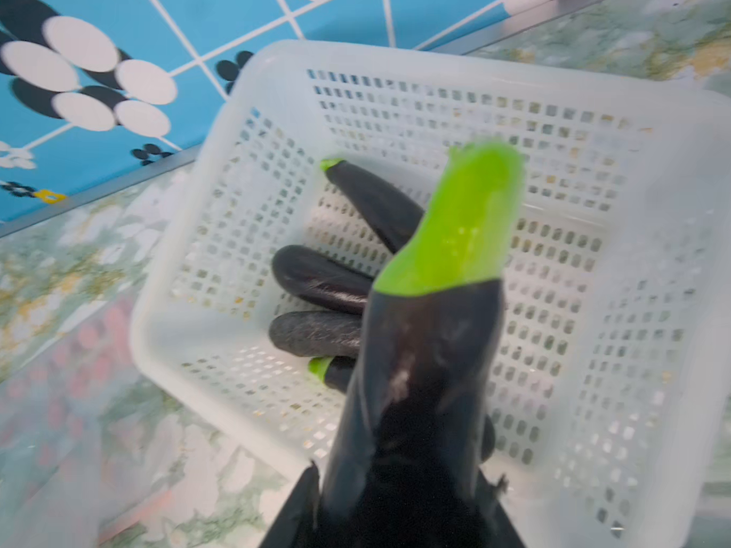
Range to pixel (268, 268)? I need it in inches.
roughly 14.3 inches
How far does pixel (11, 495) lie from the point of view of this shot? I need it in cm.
roughly 40.9 centimetres
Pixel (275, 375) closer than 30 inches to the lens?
yes
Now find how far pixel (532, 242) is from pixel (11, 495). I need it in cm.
roughly 60.5 centimetres
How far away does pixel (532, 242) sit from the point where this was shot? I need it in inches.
roughly 11.4 inches
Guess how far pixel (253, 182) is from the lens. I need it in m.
roughly 0.330 metres
